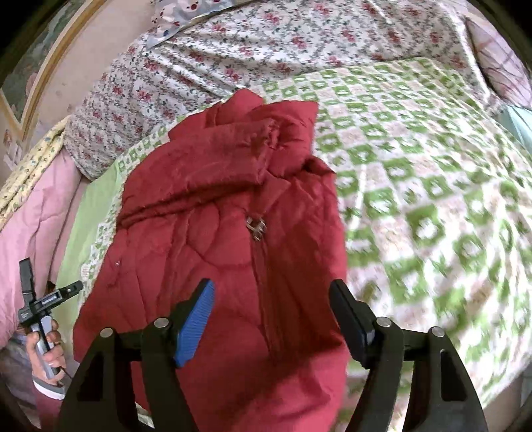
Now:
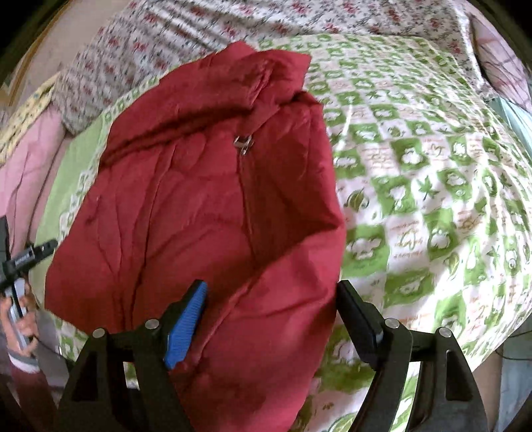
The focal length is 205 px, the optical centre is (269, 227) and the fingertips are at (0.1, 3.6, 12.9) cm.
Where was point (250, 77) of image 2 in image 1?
[257, 144]
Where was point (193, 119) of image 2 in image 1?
[204, 191]
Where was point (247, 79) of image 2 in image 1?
[254, 145]
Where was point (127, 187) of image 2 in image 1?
[146, 256]
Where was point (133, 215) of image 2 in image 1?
[154, 289]
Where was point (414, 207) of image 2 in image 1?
[425, 293]
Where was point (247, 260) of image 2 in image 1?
[264, 361]
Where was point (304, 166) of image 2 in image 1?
[317, 266]
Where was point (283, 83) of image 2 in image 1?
[292, 146]
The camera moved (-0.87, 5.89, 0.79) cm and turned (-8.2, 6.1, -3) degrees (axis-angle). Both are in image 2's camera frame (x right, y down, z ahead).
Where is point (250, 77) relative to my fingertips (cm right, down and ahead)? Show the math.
In image 1: (257, 144)
Lens distortion: too large to triangulate
Depth: about 23.1 cm
Right of the camera: about -2.7 cm
Down from the camera: about -21.1 cm
Offset = (right, down, depth) - fingertips = (-2.7, -21.1, 23.1) - (0.1, 3.6, 12.9) = (-2.8, -24.7, 10.2) cm
Between the fingers? no
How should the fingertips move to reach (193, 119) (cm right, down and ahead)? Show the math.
In image 1: (204, 191)
Lens distortion: too large to triangulate
Depth: about 24.9 cm
Right of the camera: about -10.8 cm
Down from the camera: about -15.5 cm
Offset = (right, down, depth) - fingertips = (-10.8, -15.5, 24.9) - (0.1, 3.6, 12.9) = (-10.9, -19.1, 12.0) cm
Between the fingers? no
